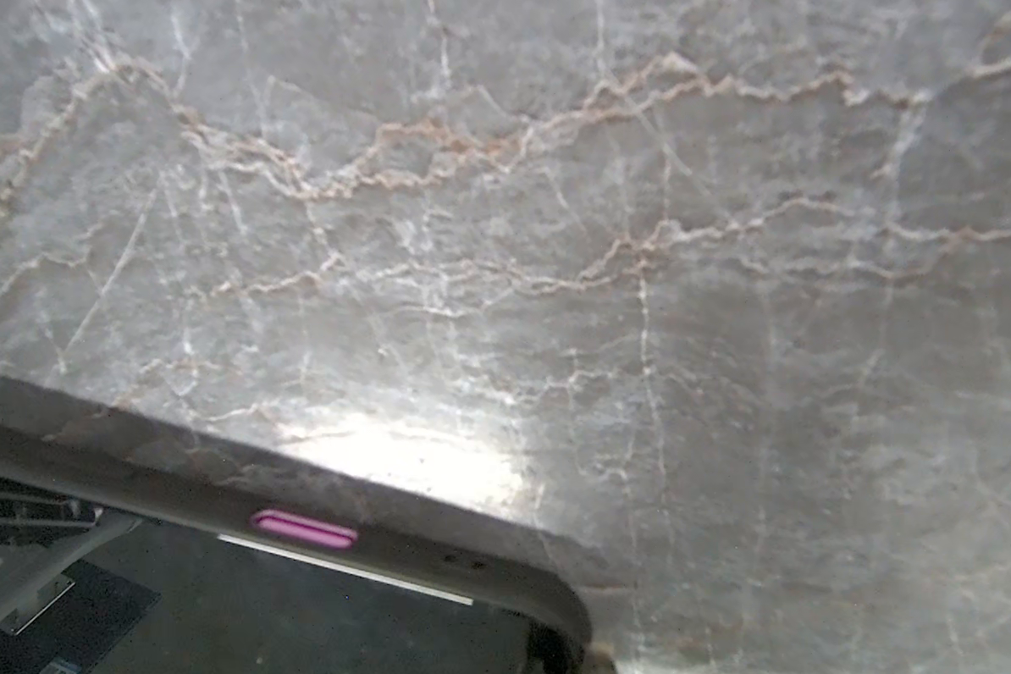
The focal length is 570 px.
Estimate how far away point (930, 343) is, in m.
0.079
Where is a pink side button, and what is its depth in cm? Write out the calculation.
Location: (306, 531)
Edges: (251, 516), (355, 542)
Apparent size = √((355 - 251)² + (542 - 516)²) = 107 px
True size ≈ 2.0 cm
Depth = focal length · true size / apparent size = 570 · 2.0 / 107 = 10.7 cm
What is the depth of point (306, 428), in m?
0.100
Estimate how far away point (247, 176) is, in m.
0.088
